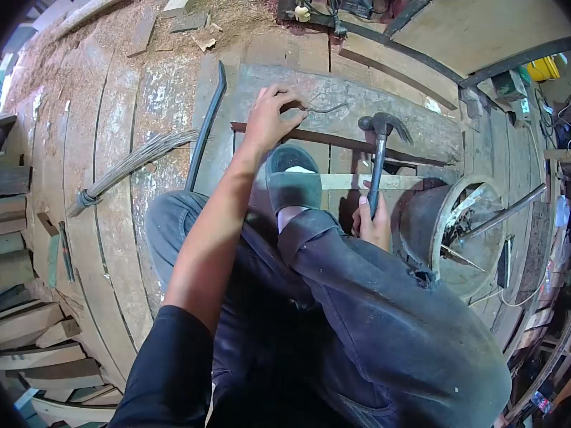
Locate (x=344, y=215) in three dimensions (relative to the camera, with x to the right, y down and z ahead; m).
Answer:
(0.138, 0.004, 0.505)

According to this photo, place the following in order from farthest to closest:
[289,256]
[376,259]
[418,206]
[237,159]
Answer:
[418,206]
[289,256]
[237,159]
[376,259]

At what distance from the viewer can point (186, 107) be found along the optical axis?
1.454 ft

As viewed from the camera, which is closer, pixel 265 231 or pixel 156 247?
pixel 156 247

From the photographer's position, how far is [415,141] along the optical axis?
410 mm

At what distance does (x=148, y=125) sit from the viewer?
437mm

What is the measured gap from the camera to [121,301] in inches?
20.33

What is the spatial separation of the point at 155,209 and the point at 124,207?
0.24 metres

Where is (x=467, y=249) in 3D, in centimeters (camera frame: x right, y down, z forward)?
(50.9, 9.6, 45.4)

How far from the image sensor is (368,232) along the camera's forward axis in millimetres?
365

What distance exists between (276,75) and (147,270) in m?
0.58

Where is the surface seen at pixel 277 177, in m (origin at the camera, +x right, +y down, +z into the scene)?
(-0.016, -0.073, 0.434)

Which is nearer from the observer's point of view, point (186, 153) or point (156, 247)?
point (156, 247)

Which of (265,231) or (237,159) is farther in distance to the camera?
(265,231)

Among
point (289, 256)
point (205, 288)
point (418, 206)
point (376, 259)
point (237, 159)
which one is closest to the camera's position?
point (205, 288)

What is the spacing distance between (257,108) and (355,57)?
1.054 ft

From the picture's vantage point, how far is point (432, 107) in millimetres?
481

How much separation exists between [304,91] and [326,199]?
25.0 cm

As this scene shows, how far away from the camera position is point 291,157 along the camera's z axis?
16.95 inches

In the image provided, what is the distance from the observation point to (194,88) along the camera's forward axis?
0.43 metres

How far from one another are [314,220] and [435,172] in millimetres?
416

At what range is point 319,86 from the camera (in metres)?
0.39

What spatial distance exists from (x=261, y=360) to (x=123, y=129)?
2.006ft
